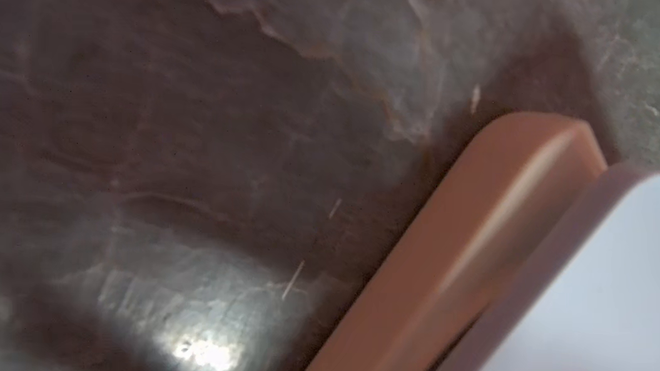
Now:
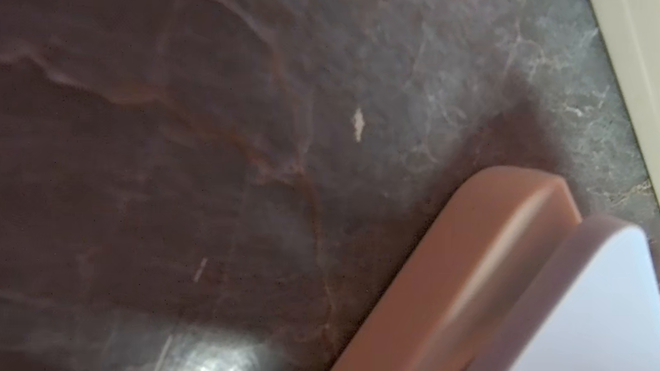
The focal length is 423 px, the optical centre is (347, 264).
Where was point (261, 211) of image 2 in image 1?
[388, 164]
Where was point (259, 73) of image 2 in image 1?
[409, 44]
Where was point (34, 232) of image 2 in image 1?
[227, 156]
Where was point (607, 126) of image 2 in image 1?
out of view
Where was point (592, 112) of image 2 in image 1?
out of view
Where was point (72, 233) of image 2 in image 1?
[252, 161]
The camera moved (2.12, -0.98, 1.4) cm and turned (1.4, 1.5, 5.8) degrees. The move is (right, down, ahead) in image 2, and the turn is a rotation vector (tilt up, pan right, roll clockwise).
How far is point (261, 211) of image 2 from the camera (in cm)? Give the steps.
In image 1: (388, 164)
Lens distortion: small
Corrected for the turn = (388, 164) rotated by (-1.4, -1.5, -5.8) degrees = (367, 172)
Disparity in x = 367 − 261 = 106 px
Pixels from centre = 367 − 347 = 20 px
Depth = (focal length × move right − pixels from centre × move ahead) ÷ disparity = (423 × 2.12 − 20 × 1.4) ÷ 106 = (896.76 − 28) ÷ 106 = 868.76 ÷ 106 = 8.2 cm
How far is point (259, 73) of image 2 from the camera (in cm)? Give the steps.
In image 1: (409, 44)
Lens distortion: small, but non-square pixels can throw off triangulation
Estimated depth ≈ 7.3 cm
